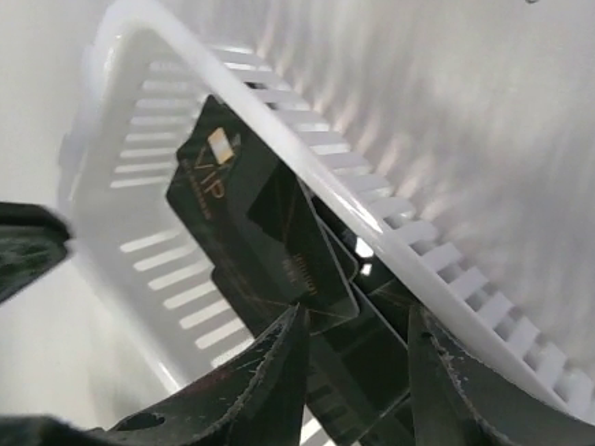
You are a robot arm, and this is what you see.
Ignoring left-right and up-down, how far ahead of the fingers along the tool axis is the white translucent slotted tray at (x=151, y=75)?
Approx. 7.0 cm.

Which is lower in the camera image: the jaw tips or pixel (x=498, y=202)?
In the camera image, the jaw tips appear lower than pixel (x=498, y=202).

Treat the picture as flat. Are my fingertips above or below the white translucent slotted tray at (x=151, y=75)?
The fingertips appear below the white translucent slotted tray at (x=151, y=75) in the picture.

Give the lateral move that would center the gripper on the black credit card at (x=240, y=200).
Best guess: 4.2 cm to the left.

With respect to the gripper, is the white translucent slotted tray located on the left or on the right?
I'm going with left.

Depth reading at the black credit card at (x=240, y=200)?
That's 18.5 cm.

